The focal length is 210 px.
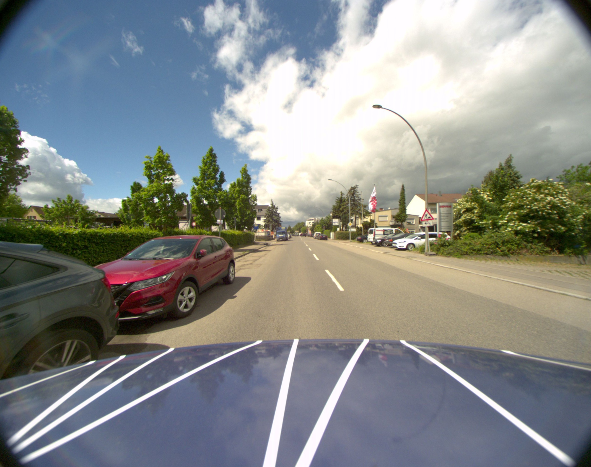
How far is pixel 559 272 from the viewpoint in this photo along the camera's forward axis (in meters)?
8.20

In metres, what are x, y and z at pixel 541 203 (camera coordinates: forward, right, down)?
(11.63, 13.75, -1.81)

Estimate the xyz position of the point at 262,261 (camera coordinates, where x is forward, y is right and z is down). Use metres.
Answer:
(12.79, -2.13, 1.59)

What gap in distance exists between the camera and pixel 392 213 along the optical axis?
4934 cm

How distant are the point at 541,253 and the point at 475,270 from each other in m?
7.11

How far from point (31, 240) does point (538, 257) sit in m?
21.7

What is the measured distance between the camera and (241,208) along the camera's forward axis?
25625 millimetres

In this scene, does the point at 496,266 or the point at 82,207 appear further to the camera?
the point at 82,207

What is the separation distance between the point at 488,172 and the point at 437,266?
34.4m

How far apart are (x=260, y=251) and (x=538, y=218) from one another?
19.2 meters

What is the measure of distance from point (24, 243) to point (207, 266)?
4.78 metres

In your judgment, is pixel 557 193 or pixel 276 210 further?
pixel 276 210

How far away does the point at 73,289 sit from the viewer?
210 cm

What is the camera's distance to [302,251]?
18675 mm

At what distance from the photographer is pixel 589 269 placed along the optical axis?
9.97m

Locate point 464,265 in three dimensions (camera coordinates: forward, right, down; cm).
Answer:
(991, 802, 141)

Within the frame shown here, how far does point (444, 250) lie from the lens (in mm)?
12337

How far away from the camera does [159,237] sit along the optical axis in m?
10.3

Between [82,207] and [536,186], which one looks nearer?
[536,186]

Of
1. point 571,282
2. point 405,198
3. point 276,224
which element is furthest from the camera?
point 276,224

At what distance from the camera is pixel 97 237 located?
714 centimetres

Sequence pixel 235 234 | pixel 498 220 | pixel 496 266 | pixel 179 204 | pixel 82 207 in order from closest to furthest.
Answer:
pixel 496 266 < pixel 179 204 < pixel 498 220 < pixel 235 234 < pixel 82 207

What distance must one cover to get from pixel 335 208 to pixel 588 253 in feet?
141
